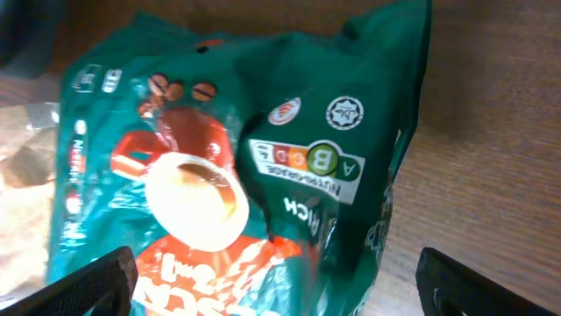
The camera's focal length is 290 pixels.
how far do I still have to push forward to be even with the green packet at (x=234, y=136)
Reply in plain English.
Moving straight along its axis, the tool tip reaches the level of the green packet at (x=234, y=136) after 4.1 cm.
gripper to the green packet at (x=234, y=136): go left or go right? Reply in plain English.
The green packet at (x=234, y=136) lies to the gripper's left.
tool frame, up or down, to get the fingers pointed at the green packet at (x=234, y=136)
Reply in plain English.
In gripper coordinates, pointing straight at the green packet at (x=234, y=136) requires the gripper to move up.
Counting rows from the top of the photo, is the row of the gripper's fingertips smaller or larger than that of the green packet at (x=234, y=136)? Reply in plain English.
The row number is larger for the gripper's fingertips.
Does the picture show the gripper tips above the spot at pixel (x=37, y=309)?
Yes.
